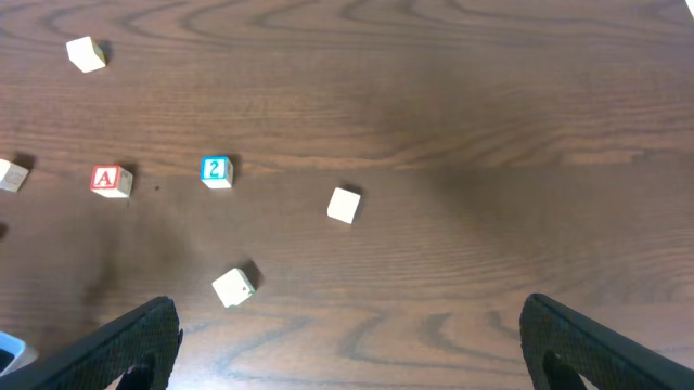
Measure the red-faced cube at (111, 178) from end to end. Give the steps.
Actual size ≈ 4.0 cm
Opposite edges: (108, 197), (114, 165)
Apparent size = sqrt((114 - 108)^2 + (197 - 165)^2) = 33 px
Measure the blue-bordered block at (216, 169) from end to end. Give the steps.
Actual size ≈ 3.8 cm
Opposite edges: (216, 156), (216, 187)
Apparent size = 187 - 156 = 31 px
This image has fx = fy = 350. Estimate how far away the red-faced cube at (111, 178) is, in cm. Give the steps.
Depth = focal length * actual size / apparent size = 350 * 4.0 / 33 = 42.4 cm
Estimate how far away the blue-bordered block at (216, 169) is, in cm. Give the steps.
Depth = focal length * actual size / apparent size = 350 * 3.8 / 31 = 42.9 cm
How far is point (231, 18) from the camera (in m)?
0.53
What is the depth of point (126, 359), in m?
0.08
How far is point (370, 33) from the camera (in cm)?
52.6
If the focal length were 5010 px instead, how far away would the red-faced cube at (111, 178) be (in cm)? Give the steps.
Depth = focal length * actual size / apparent size = 5010 * 4.0 / 33 = 607.3 cm
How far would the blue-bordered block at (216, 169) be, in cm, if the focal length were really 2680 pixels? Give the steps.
Depth = focal length * actual size / apparent size = 2680 * 3.8 / 31 = 328.5 cm
